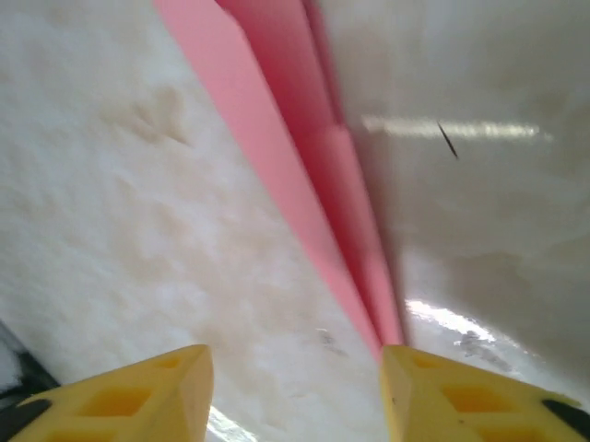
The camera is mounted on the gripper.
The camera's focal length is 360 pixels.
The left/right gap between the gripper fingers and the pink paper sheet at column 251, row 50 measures 0.6 inches left.
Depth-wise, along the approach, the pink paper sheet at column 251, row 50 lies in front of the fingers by 2.8 inches.
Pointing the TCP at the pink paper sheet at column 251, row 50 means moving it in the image up.
